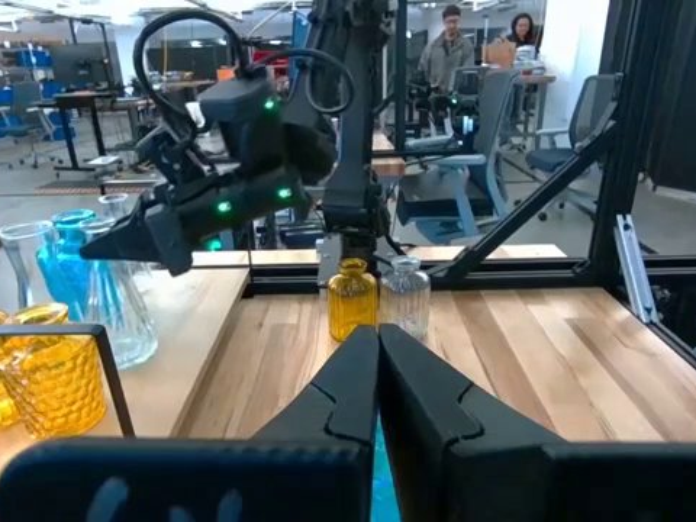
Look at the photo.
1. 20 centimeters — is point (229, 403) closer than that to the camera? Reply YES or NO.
NO
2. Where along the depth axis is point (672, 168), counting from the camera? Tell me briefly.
Estimated at 360.0 centimeters.
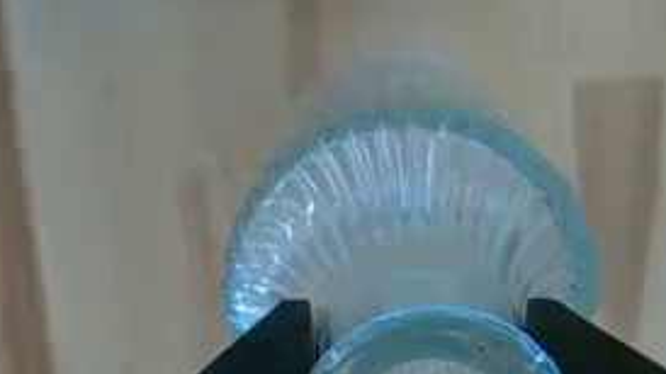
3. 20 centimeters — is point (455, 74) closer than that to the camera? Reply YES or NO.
NO
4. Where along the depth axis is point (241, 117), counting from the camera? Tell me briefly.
Estimated at 25.8 centimeters.
